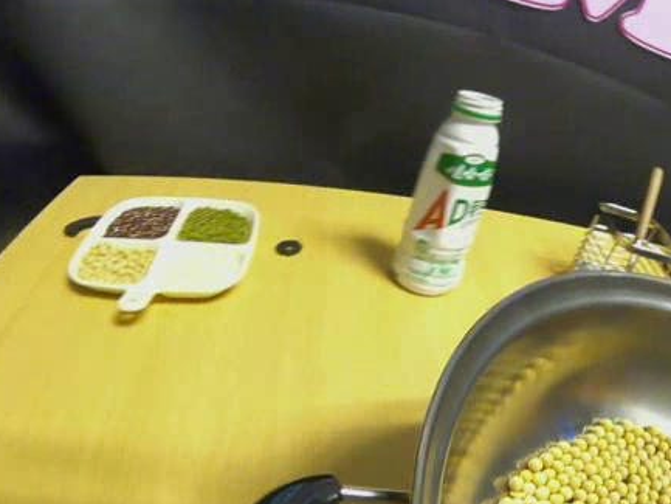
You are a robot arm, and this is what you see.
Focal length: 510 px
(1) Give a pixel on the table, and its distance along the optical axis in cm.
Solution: (81, 441), 25.5cm
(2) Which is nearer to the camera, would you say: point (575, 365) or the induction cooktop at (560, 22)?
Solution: no induction cooktop in view
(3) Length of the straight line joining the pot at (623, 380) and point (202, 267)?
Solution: 33.1cm
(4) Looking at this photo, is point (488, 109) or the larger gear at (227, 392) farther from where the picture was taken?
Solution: can't see any larger gear
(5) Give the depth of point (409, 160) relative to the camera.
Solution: 67.6cm
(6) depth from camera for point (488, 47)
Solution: 60.0cm
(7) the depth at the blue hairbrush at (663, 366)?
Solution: blue hairbrush not found
